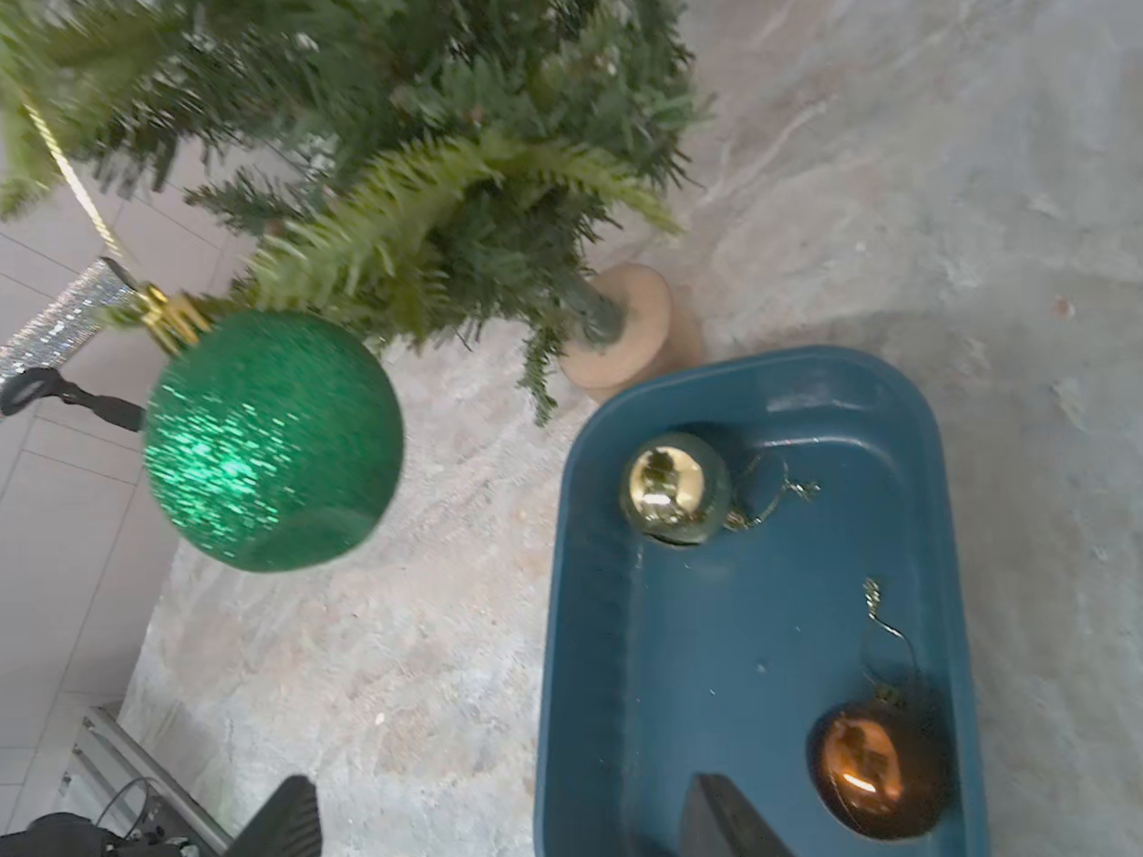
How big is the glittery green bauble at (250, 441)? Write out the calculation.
True span ≈ 5.3 cm
Edge pixels: (147, 441), (402, 441)
Span in the image = 402 - 147 = 255 px
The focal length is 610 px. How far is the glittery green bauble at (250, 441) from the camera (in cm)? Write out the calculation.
Distance from the camera = focal length × true span / span in the image = 610 × 5.3 / 255 = 12.7 cm
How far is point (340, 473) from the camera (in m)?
0.130
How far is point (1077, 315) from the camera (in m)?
0.267
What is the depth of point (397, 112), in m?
0.182
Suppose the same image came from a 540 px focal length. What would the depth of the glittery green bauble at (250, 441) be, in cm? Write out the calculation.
Distance from the camera = focal length × true span / span in the image = 540 × 5.3 / 255 = 11.2 cm
